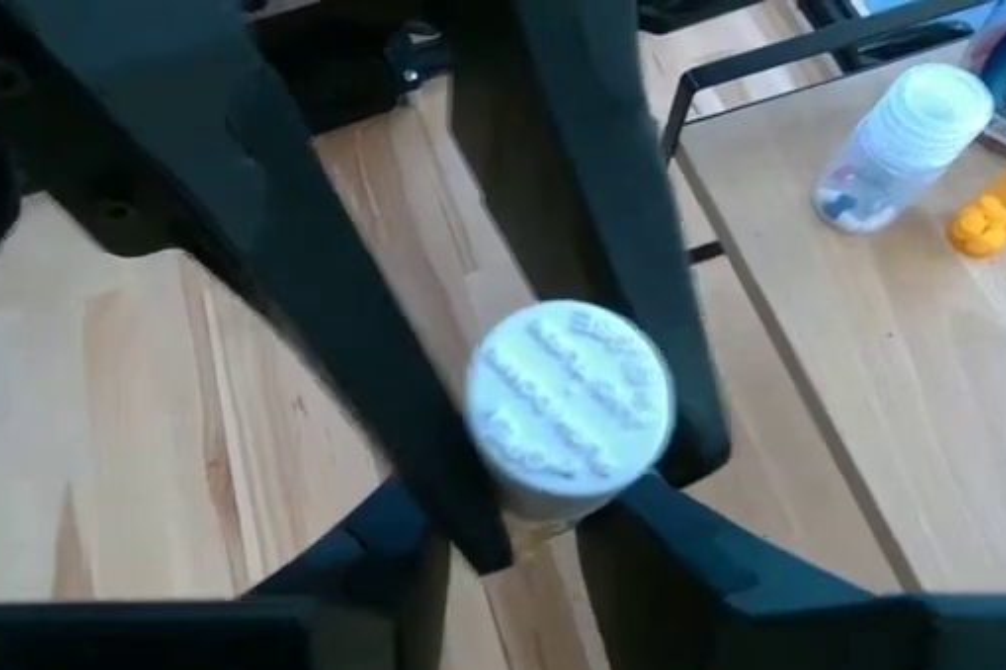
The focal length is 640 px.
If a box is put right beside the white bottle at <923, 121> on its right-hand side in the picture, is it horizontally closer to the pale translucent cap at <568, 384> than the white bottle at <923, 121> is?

no

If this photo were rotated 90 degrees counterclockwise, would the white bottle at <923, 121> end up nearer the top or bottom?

top

